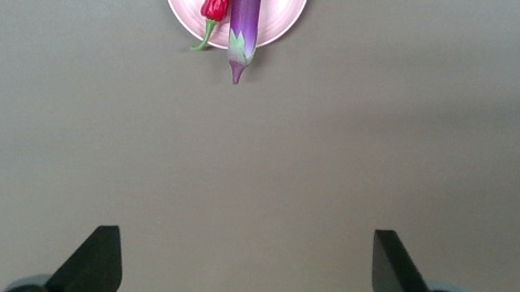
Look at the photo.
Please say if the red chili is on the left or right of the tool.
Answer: Relative to the gripper, the red chili is on the left.
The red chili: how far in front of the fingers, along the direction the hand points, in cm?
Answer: The along-axis distance from the fingertips to the red chili works out to 41 cm.
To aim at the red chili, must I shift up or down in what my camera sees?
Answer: For the jaws to point directly at the red chili, the camera frame direction is up.
